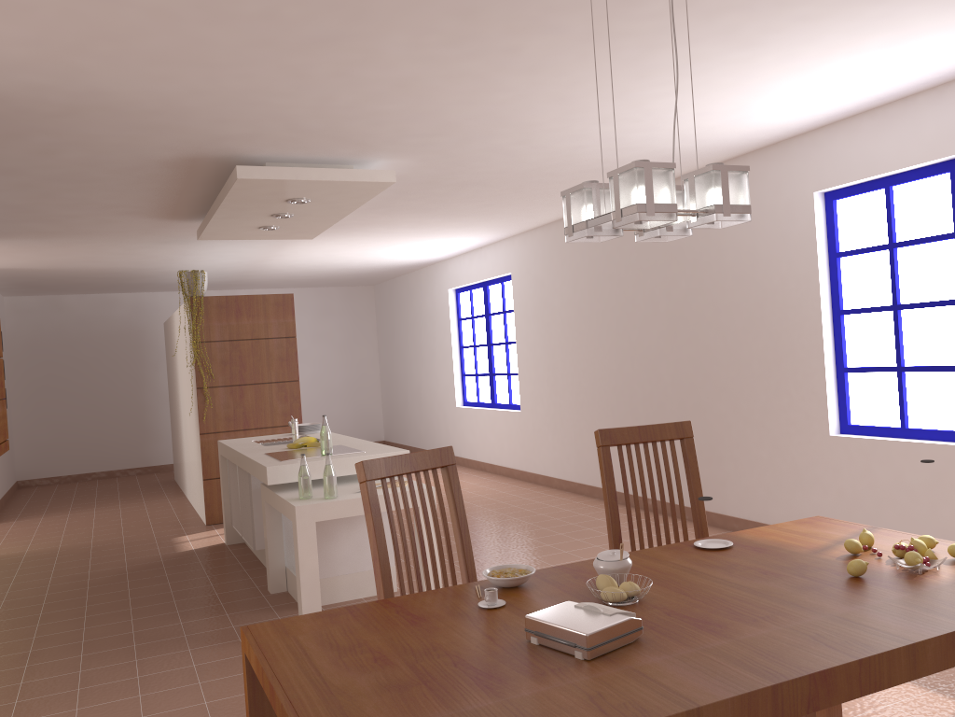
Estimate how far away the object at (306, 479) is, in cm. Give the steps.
Edge pixels: (303, 453), (305, 499)
Physical size ≈ 23.7 cm
Apparent size = √((305 − 303)² + (499 − 453)²) = 46 px
Focal length ≈ 830 px
Depth = focal length × physical size / apparent size = 830 × 23.7 / 46 = 427.6 cm
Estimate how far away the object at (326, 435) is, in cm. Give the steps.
Edge pixels: (323, 415), (327, 455)
Physical size ≈ 23.8 cm
Apparent size = √((327 − 323)² + (455 − 415)²) = 40 px
Depth = focal length × physical size / apparent size = 830 × 23.8 / 40 = 493.9 cm
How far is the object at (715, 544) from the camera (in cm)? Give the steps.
Edge pixels: (693, 544), (733, 544)
Physical size ≈ 11.3 cm
Apparent size = 733 − 693 = 40 px
Depth = focal length × physical size / apparent size = 830 × 11.3 / 40 = 234.5 cm
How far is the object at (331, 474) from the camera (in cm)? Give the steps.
Edge pixels: (329, 454), (330, 499)
Physical size ≈ 23.0 cm
Apparent size = √((330 − 329)² + (499 − 454)²) = 45 px
Depth = focal length × physical size / apparent size = 830 × 23.0 / 45 = 424.2 cm
